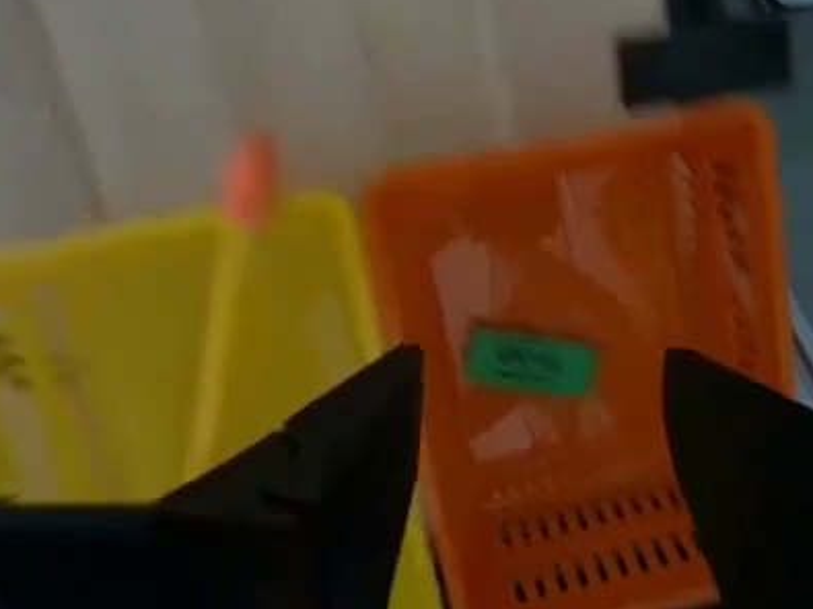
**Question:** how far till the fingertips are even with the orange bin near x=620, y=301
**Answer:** 5.2 inches

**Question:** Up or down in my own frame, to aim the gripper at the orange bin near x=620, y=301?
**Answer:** down

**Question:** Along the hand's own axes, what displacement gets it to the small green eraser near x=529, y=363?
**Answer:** right 0.2 inches, down 2.5 inches and forward 4.8 inches

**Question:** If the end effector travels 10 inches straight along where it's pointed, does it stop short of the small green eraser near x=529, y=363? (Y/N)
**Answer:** N

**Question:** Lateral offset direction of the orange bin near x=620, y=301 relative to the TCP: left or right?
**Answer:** right

